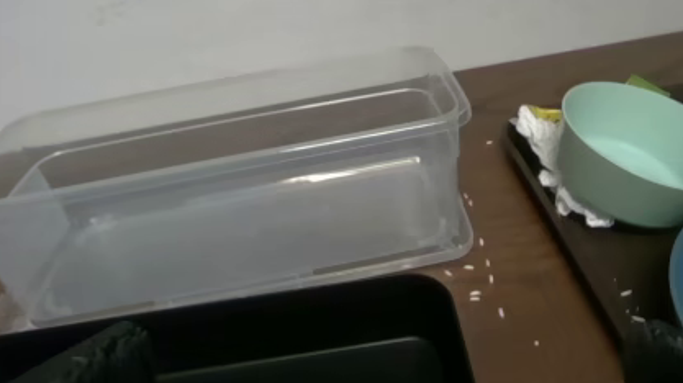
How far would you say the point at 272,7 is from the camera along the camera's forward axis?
1.807 ft

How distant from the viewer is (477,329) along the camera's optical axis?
29.7 cm

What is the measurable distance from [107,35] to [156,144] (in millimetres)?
201

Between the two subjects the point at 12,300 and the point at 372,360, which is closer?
the point at 372,360

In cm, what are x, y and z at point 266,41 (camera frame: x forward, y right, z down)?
(56.9, -7.9, -16.0)

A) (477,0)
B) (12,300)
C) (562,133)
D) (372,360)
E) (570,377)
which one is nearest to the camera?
(570,377)

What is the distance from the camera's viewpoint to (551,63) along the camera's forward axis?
0.58m

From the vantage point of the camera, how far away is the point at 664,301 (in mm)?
283

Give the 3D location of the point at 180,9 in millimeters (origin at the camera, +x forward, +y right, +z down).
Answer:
(545, -162, -185)

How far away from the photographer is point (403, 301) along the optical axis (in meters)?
0.29

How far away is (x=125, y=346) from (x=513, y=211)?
12.83 inches

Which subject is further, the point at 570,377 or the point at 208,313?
the point at 208,313

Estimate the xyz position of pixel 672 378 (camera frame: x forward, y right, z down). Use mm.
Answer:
(80, 52, 29)

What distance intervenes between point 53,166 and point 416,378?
0.32 metres

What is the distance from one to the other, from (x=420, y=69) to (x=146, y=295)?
24.2 centimetres

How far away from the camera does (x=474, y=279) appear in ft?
1.08

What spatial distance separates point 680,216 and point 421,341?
174 mm

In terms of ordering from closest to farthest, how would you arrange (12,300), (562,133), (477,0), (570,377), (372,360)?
1. (570,377)
2. (372,360)
3. (562,133)
4. (12,300)
5. (477,0)

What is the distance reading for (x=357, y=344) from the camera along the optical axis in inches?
11.84

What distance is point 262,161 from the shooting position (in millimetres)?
295

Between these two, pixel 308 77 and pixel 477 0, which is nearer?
pixel 308 77

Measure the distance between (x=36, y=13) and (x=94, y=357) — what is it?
561 millimetres

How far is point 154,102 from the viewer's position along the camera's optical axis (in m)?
0.41
